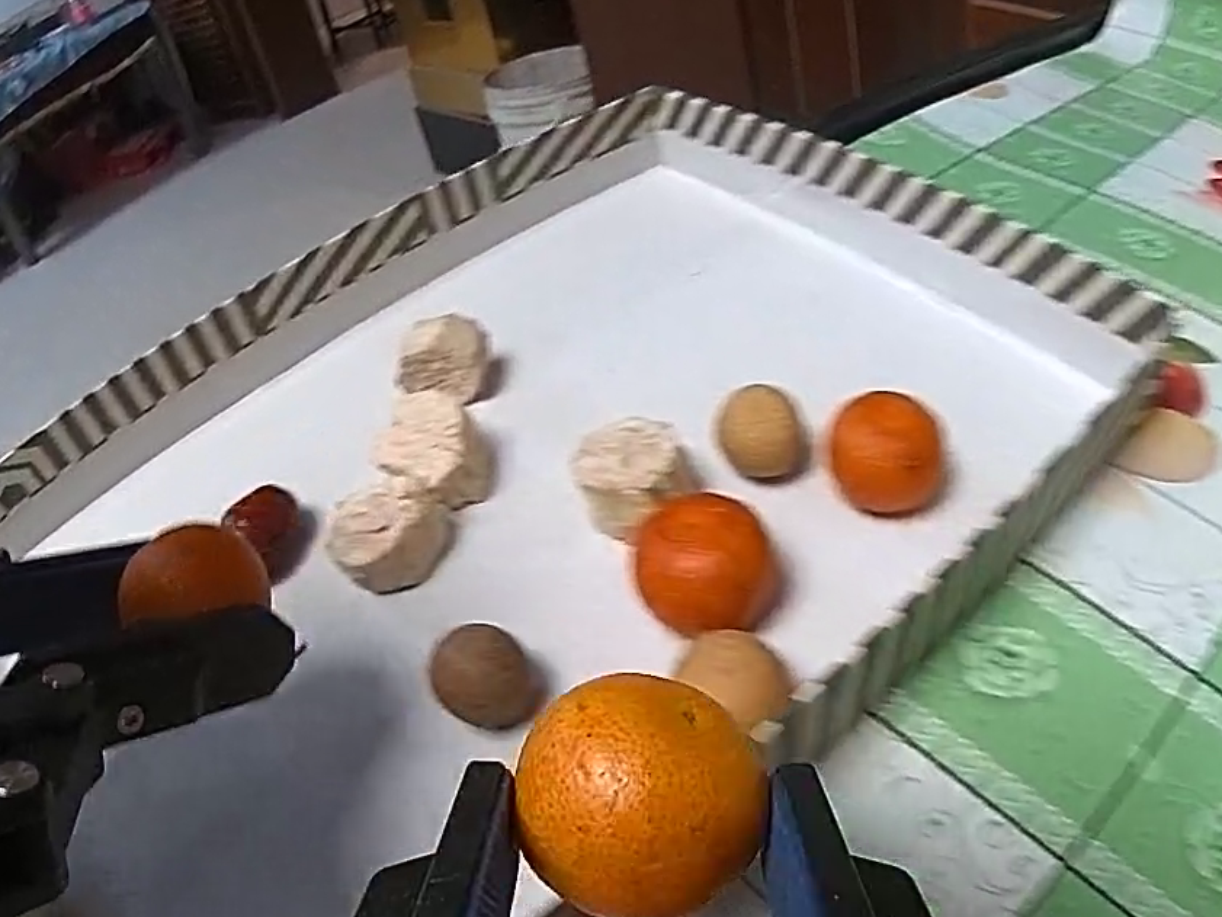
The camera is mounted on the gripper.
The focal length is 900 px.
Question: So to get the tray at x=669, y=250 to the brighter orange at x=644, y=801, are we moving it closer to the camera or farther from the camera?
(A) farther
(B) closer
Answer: B

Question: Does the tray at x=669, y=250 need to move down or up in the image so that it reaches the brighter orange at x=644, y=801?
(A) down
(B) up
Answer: A

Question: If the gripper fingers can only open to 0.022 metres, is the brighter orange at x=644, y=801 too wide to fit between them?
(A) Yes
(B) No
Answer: A

